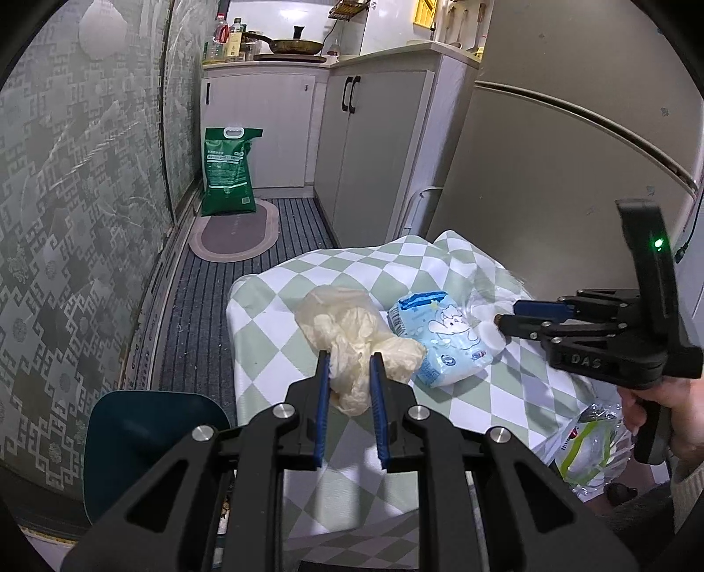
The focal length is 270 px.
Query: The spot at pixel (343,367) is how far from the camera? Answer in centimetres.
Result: 12.2
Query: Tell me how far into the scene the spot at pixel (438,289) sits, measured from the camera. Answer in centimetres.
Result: 23.7
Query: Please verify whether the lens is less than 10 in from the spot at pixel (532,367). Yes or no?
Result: yes
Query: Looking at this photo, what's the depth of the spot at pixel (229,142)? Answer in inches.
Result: 39.5
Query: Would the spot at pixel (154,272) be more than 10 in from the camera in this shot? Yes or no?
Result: yes
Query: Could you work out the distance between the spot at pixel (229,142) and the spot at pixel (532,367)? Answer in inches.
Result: 51.5
